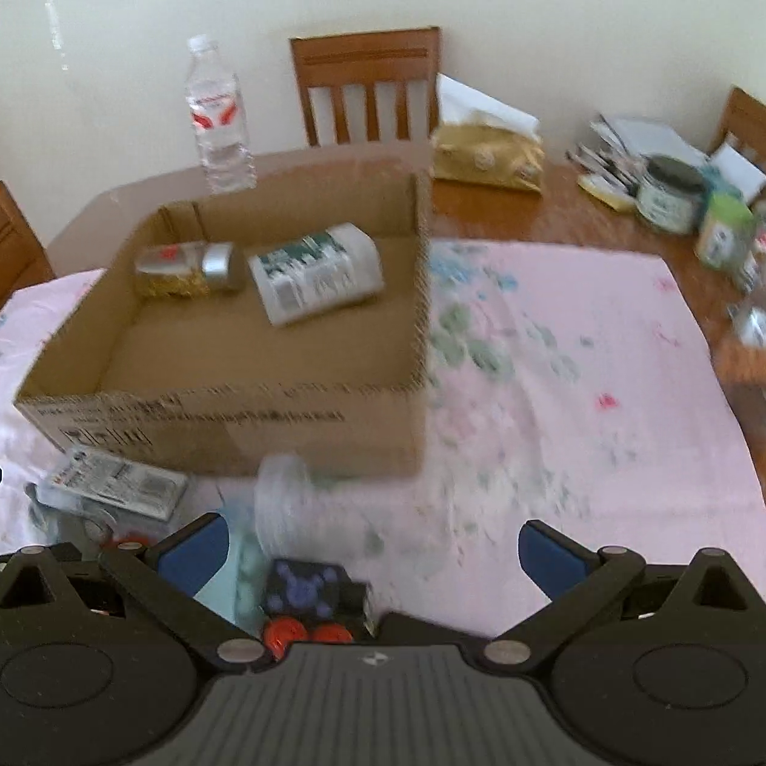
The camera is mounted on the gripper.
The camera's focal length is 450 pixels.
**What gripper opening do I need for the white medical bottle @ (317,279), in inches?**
3.3 in

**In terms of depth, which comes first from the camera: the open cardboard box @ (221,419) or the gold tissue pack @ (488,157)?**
the open cardboard box

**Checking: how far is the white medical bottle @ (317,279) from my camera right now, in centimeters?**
28.9 cm

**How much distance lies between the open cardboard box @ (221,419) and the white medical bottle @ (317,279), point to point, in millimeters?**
125 mm

